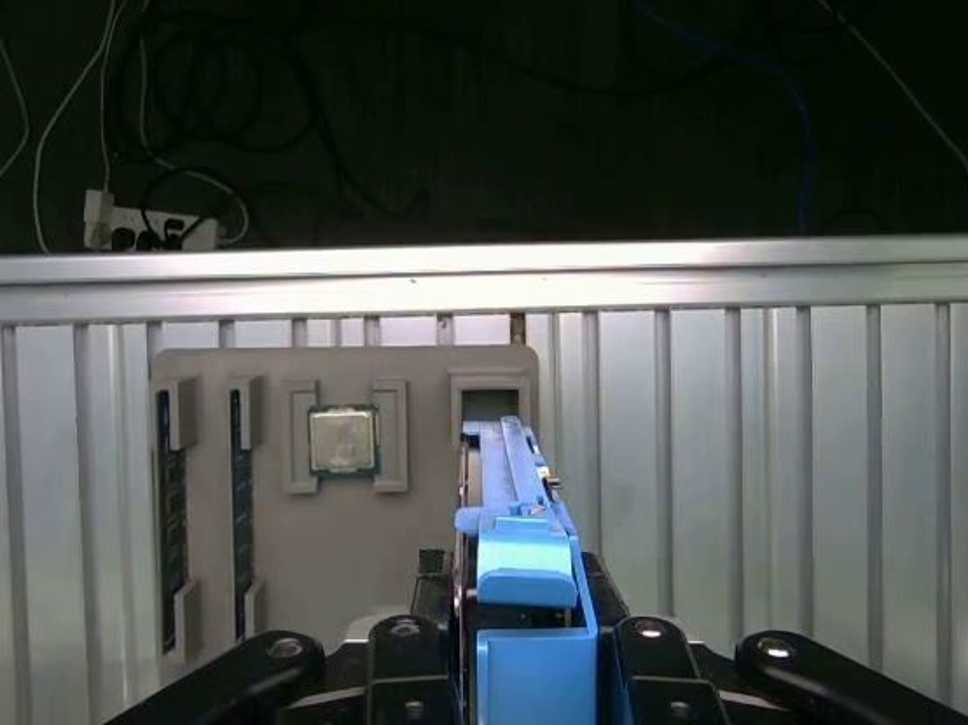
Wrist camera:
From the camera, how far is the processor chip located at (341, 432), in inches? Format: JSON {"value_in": 14.2}
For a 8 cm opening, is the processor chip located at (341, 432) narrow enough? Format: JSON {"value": true}
